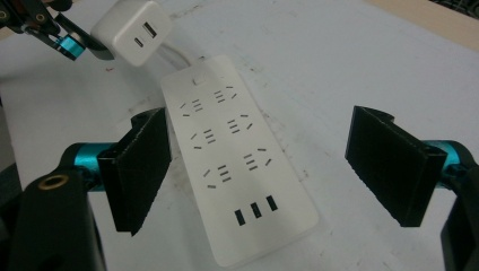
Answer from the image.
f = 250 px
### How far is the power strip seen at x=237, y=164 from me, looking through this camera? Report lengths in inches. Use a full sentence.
The estimated depth of the power strip seen at x=237, y=164 from the camera is 8.6 in.

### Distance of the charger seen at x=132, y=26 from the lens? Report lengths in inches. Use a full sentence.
Seen from the camera, the charger seen at x=132, y=26 lies at a depth of 7.0 in.

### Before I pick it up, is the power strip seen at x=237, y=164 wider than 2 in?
Yes

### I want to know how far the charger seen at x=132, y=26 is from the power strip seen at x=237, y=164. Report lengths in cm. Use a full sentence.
The direct distance between the charger seen at x=132, y=26 and the power strip seen at x=237, y=164 works out to 13.7 cm.

